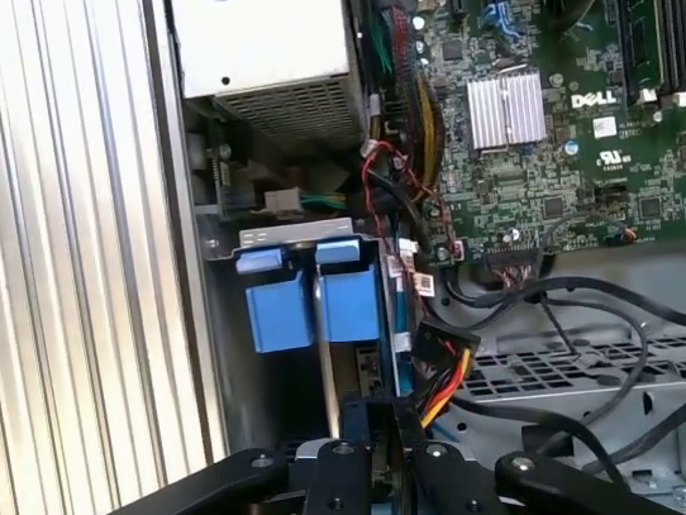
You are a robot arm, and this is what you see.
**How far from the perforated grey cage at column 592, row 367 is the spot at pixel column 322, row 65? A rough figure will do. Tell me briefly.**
Looks like 219 millimetres.

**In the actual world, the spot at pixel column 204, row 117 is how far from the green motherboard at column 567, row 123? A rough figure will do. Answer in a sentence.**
My estimate is 227 millimetres.

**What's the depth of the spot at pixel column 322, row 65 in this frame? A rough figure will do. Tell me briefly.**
Around 180 millimetres.

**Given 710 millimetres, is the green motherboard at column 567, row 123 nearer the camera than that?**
yes

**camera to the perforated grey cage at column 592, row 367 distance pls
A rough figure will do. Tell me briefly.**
278 millimetres from the camera.

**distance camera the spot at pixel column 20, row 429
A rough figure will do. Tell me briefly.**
Depth: 374 millimetres.

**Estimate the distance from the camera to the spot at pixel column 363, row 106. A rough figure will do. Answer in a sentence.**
The camera is 277 millimetres from the spot at pixel column 363, row 106.

